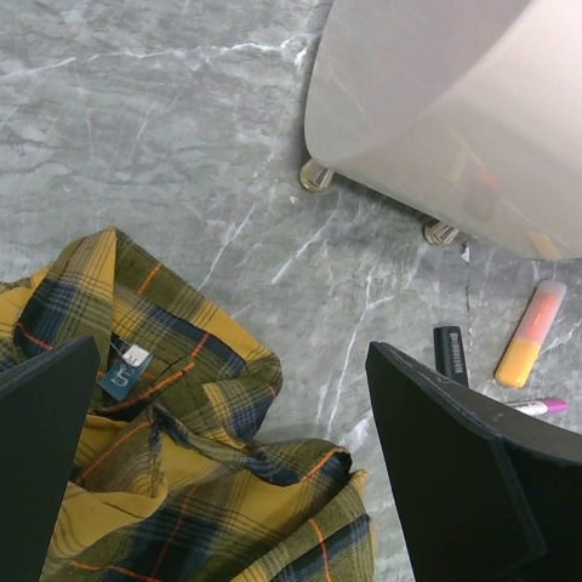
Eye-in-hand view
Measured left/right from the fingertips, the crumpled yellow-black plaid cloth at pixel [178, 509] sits 1.4 inches to the left.
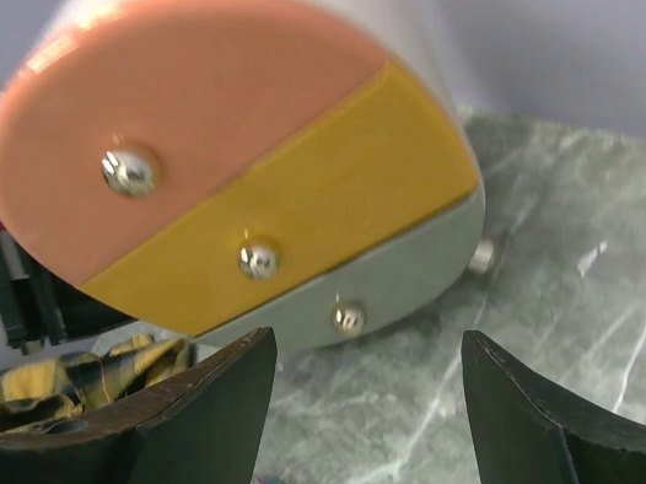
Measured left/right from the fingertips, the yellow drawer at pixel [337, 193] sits 0.7 inches to the left.
